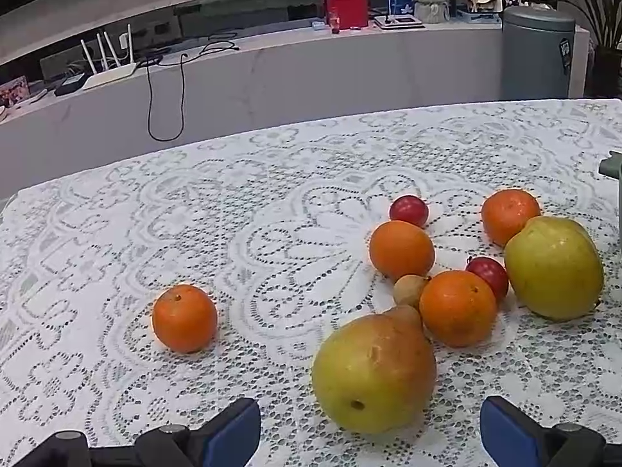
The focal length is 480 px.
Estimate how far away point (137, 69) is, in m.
1.39
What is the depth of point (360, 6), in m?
1.49
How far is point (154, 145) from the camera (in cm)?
151.5
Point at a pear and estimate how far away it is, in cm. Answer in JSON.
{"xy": [372, 377], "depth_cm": 21.9}
